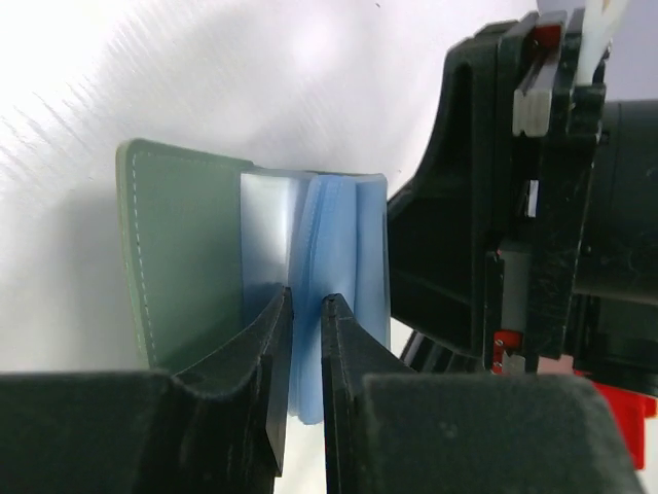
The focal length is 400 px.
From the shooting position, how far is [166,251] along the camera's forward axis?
11.7 centimetres

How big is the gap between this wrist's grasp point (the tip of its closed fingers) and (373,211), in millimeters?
41

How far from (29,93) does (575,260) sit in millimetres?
149

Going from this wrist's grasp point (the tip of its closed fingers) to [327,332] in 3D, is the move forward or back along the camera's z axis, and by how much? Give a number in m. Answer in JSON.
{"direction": "back", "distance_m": 0.047}

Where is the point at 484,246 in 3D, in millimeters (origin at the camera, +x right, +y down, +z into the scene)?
(44, -2, 116)

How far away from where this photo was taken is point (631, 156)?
0.10m

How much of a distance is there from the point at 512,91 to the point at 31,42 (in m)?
0.12

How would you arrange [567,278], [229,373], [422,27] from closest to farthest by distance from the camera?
[229,373]
[567,278]
[422,27]

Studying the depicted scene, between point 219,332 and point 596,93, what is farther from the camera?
point 219,332

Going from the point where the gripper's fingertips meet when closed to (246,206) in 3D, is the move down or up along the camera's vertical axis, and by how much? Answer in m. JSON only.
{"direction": "up", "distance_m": 0.035}

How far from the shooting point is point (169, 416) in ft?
0.13

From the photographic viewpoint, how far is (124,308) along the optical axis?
0.13 metres

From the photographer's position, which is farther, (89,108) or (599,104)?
(89,108)

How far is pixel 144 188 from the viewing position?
109 millimetres

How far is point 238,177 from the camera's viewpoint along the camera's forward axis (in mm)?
140

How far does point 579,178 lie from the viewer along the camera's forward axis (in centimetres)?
8.8

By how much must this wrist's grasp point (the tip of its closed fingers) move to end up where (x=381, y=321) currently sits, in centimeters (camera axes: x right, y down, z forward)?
(2.6, 0.8, 0.8)

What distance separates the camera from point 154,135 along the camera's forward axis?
0.13 metres

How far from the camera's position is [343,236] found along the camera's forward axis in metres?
0.15

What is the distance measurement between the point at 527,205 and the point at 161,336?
0.371 ft

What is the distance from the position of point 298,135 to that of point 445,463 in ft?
0.54

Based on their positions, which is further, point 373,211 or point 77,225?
point 373,211

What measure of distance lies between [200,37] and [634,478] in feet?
0.53

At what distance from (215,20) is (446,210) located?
10.8 centimetres

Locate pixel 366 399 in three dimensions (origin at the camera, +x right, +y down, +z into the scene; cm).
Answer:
(0.3, 1.3, 3.5)

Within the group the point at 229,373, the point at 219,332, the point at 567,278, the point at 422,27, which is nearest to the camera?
the point at 229,373

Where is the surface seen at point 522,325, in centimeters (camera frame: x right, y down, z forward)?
(5.7, 2.2, 11.8)
